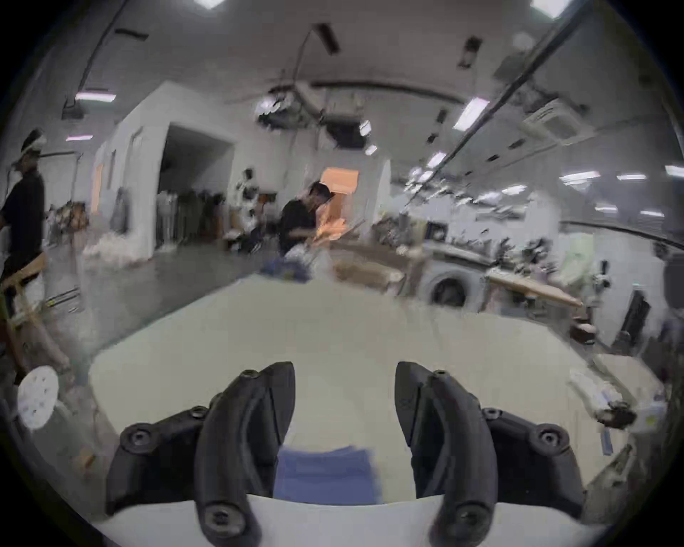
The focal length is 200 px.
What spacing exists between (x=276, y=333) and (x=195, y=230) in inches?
191.20

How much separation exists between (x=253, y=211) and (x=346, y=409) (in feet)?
13.001

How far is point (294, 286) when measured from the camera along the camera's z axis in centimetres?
100.9

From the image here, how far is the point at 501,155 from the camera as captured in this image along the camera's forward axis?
20.215 ft

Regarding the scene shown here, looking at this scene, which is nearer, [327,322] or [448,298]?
[327,322]

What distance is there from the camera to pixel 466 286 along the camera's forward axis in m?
1.559

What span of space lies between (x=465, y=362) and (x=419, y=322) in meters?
0.300

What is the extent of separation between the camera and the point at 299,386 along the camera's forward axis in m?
0.439

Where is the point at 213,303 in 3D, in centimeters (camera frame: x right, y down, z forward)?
(-49.6, 11.4, 68.0)

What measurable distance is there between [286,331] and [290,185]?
631.0 centimetres

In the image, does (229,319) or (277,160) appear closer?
(229,319)

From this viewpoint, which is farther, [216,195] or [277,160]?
[277,160]

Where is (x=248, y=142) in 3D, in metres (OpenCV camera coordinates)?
(-2.453, -3.446, 4.242)

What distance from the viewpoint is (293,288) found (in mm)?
978

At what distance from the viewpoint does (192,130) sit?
265.2 centimetres

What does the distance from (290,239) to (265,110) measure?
543.0 cm

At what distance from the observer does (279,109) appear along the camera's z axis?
4253mm

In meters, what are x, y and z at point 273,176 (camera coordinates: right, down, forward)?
(-2.115, -3.017, 5.576)

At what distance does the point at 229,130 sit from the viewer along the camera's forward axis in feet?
11.423

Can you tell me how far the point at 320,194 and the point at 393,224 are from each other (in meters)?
0.752

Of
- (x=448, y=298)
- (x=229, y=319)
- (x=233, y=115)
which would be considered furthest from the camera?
(x=233, y=115)

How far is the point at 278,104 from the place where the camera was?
13.610ft

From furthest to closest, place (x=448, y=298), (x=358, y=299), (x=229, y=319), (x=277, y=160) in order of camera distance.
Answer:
(x=277, y=160)
(x=448, y=298)
(x=358, y=299)
(x=229, y=319)
